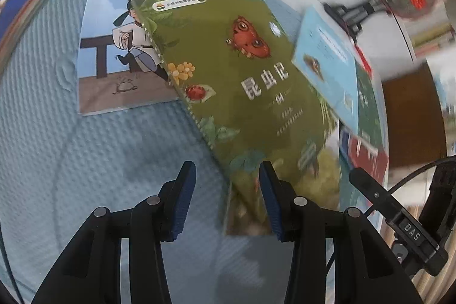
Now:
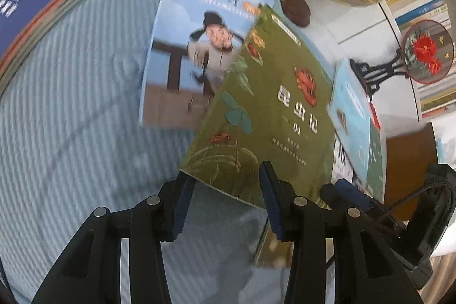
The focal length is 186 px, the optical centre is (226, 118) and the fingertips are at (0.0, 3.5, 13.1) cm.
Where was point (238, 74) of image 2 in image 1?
[168, 44]
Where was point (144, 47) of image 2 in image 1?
[77, 48]
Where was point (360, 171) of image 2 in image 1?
[347, 119]
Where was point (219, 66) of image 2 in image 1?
[144, 42]
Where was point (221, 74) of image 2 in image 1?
[146, 48]
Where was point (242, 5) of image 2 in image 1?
out of view
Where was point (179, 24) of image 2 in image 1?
[104, 16]
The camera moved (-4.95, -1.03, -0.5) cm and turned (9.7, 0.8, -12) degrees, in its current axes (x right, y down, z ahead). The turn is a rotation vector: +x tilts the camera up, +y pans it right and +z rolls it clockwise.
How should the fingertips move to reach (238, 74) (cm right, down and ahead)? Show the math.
Match in image 1: (168, 44)
Lens distortion: too large to triangulate
Depth: about 14.1 cm
Right of the camera = (x - centre x) * depth / focal length = (238 - 226) * 14.1 / 186 = 0.9 cm
Down from the camera = (y - centre y) * depth / focal length = (74 - 118) * 14.1 / 186 = -3.3 cm
Offset = (right, down, depth) - fingertips = (0.9, -3.3, 14.1) - (0.0, 3.5, 13.1) = (0.9, -6.8, 1.0) cm
Would the fingertips close on that exact spot? no
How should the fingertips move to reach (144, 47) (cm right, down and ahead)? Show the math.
Match in image 1: (77, 48)
Lens distortion: too large to triangulate
Depth: about 12.0 cm
Right of the camera: about -6.0 cm
Down from the camera: about -5.2 cm
Offset = (right, down, depth) - fingertips = (-6.0, -5.2, 12.0) - (0.0, 3.5, 13.1) = (-6.0, -8.7, -1.1) cm
Would the fingertips close on that exact spot? no
